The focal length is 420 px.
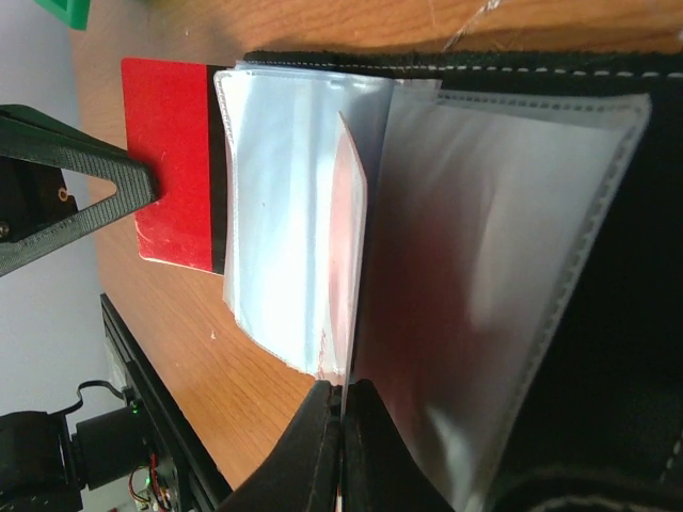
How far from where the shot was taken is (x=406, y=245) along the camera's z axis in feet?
0.323

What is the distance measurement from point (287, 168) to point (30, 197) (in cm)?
13.5

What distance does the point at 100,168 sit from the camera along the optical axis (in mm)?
166

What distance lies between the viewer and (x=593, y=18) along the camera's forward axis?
6.6 cm

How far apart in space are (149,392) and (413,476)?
43.3 centimetres

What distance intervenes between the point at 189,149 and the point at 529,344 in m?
0.144

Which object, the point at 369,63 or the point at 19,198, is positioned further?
the point at 19,198

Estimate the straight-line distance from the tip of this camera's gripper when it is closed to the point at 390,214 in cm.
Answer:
4.4

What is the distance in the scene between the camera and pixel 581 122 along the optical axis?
0.064 meters

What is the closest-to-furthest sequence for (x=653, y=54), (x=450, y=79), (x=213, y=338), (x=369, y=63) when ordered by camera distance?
(x=653, y=54) < (x=450, y=79) < (x=369, y=63) < (x=213, y=338)

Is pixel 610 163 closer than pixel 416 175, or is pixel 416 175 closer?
pixel 610 163

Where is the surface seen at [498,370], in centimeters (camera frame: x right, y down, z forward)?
(3.2, 2.3, 8.3)

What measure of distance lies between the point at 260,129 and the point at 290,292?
51 mm

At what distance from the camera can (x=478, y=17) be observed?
81 mm

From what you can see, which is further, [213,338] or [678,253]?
[213,338]

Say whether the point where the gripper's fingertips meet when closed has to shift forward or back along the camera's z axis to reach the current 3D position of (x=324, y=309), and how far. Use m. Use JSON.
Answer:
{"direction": "forward", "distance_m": 0.029}

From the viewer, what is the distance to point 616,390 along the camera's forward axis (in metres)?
0.070

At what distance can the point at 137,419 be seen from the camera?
1.325 ft

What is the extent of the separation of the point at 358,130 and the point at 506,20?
0.127 ft

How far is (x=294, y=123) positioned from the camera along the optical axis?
116 millimetres

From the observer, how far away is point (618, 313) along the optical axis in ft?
0.224

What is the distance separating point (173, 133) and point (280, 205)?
70 millimetres

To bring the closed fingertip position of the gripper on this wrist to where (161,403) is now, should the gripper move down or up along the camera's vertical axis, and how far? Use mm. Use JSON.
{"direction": "down", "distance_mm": 108}

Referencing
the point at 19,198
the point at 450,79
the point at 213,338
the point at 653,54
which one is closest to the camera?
the point at 653,54

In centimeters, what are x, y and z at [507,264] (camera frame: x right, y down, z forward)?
(3.1, 0.2, 7.8)

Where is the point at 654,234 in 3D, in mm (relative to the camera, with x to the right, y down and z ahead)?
(47, -3, 62)

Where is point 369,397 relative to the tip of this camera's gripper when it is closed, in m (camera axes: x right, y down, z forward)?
(0.004, -0.006, -0.017)
